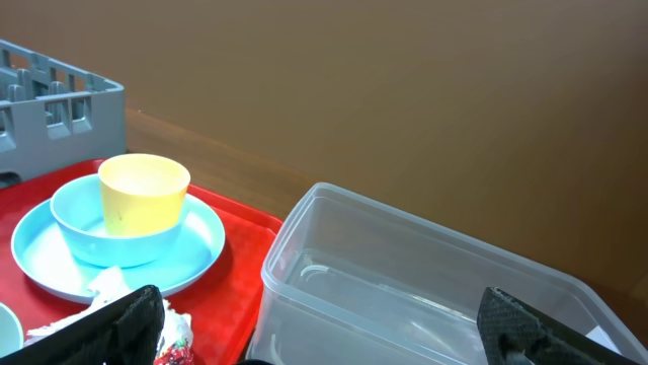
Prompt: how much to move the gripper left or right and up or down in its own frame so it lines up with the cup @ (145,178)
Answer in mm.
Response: The alignment correction needed for the cup @ (145,178) in the end effector's frame is 165 millimeters left and 53 millimeters down.

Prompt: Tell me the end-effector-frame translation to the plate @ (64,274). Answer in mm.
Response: The fingertips will meet the plate @ (64,274) after a gripper-frame move of 223 millimeters left, 119 millimeters down and 149 millimeters forward.

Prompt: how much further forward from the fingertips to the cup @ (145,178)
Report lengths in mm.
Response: Only counting the approach direction, the cup @ (145,178) is forward of the fingertip plane by 205 millimeters.

